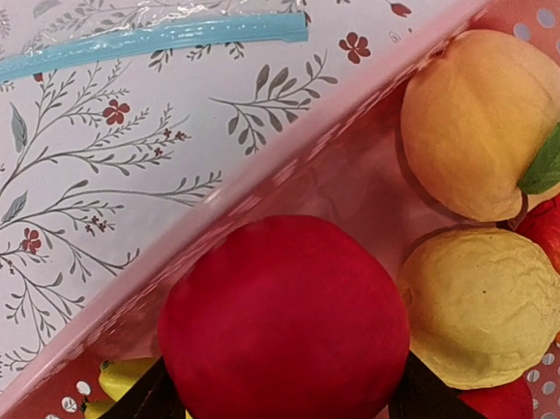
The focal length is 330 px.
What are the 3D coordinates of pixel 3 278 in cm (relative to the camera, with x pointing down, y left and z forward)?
(4.5, 17.2, 15.2)

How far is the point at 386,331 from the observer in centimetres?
7.4

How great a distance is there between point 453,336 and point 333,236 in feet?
0.213

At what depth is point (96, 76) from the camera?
0.147m

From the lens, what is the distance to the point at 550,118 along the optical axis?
0.078 metres

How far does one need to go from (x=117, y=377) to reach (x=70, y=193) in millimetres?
98

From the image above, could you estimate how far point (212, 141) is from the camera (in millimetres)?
153

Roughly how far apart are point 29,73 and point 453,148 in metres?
0.220

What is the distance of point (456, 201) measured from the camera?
110 millimetres

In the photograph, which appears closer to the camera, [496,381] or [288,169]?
[496,381]

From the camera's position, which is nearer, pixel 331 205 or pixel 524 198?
pixel 524 198

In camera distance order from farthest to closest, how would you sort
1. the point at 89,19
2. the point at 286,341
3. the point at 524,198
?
1. the point at 89,19
2. the point at 524,198
3. the point at 286,341

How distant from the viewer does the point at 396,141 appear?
154mm

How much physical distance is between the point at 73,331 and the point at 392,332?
0.559 feet

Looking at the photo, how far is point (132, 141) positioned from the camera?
5.94 inches

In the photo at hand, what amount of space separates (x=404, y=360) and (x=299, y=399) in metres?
0.032

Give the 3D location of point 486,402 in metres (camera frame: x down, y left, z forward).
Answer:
(0.085, -0.090, 0.107)

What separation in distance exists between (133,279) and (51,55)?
5.39 inches

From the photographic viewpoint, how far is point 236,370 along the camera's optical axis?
0.220 ft

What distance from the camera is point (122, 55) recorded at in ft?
0.483

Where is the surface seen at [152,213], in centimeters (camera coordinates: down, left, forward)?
(0.2, 6.3, 15.4)

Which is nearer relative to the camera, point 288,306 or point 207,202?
point 288,306

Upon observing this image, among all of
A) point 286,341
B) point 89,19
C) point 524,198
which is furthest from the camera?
point 89,19
